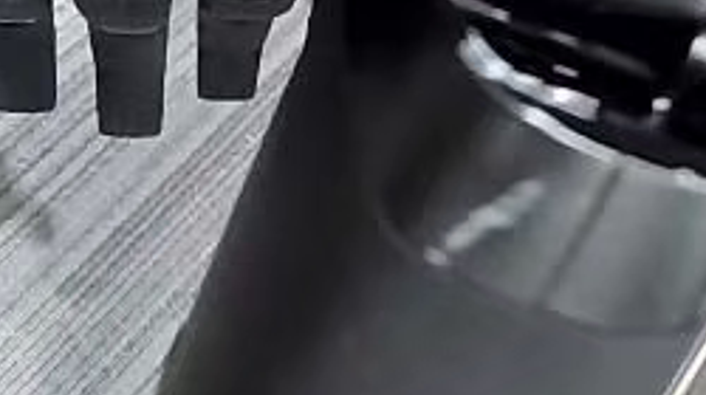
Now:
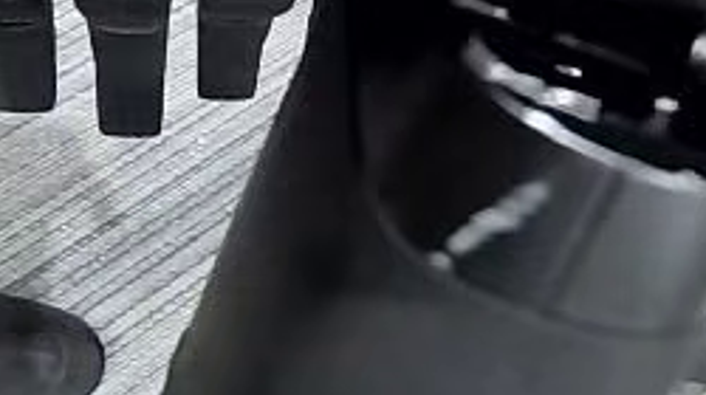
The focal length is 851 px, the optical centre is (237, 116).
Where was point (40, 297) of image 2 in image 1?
out of view
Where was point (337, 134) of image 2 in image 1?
on the gripper
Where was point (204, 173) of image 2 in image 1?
hidden
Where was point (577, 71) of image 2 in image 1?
on the gripper
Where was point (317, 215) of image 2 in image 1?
on the gripper
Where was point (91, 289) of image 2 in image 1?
out of view
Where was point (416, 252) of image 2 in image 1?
on the gripper
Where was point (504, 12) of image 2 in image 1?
on the gripper
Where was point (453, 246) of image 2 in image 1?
on the gripper
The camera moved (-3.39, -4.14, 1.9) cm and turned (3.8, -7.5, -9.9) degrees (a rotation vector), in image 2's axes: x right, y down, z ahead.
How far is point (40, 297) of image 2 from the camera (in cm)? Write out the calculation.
In image 1: out of view, so can't triangulate
Depth ≈ 58.8 cm
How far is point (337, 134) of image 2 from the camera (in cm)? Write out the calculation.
In image 1: it moves with the camera, so can't triangulate
Depth ≈ 6.4 cm
